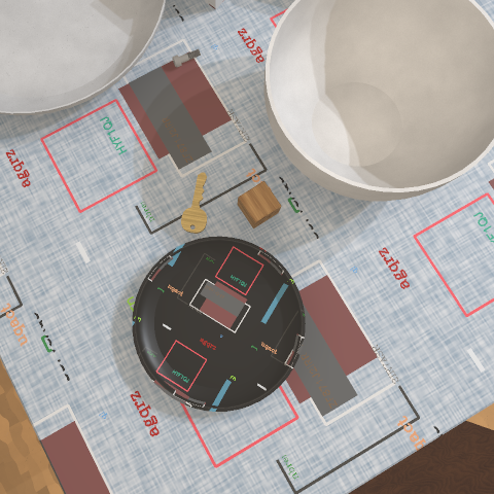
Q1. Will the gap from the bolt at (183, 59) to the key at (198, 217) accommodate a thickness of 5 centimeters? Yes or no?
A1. yes

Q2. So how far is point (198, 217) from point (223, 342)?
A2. 10 centimeters

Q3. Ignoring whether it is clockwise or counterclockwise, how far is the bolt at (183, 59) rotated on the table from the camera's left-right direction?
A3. 24 deg

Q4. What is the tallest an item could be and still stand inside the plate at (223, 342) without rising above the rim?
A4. 1 centimeter

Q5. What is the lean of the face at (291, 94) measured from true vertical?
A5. 46 deg

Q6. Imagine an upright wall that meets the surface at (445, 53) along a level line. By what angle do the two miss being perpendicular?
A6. 66 deg

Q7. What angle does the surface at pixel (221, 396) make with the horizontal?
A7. 27 deg

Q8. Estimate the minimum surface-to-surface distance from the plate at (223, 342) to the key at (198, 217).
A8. 1 centimeter

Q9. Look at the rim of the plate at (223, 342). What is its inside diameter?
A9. 13 centimeters

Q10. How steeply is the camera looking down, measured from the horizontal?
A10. 79 deg

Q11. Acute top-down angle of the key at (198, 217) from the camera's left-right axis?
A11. 80 deg

